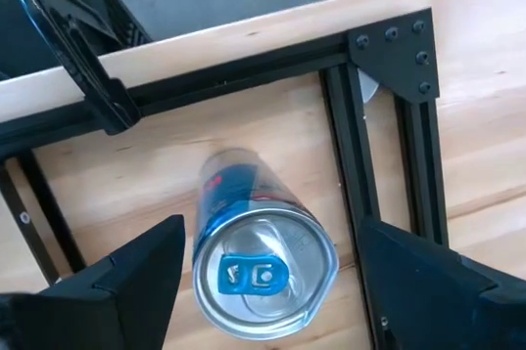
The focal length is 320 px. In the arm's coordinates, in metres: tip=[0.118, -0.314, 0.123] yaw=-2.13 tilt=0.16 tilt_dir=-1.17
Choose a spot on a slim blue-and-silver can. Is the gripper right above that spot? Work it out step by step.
Slim blue-and-silver can: pixel (261, 267)
Spot straight below the gripper: (278, 225)
Offset right in the image ~ -0.006 m
Offset up in the image ~ -0.015 m
Image right, in the arm's axes = (cos(yaw), sin(yaw)) = (cos(-2.13), sin(-2.13)) = (-0.531, -0.848)
Image up, in the arm's axes = (-sin(yaw), cos(yaw)) = (0.848, -0.531)
Move = offset right * image right + offset up * image up = -0.006 * (-0.531, -0.848) + (-0.015) * (0.848, -0.531) = (-0.010, 0.013) m
New position = tip + move = (0.118, -0.314) + (-0.010, 0.013) = (0.108, -0.301) m
Distance to move = sqrt((-0.010)**2 + 0.013**2) = 0.016 m
Lined up (within 0.02 m)? 0.016 < 0.02, so yes
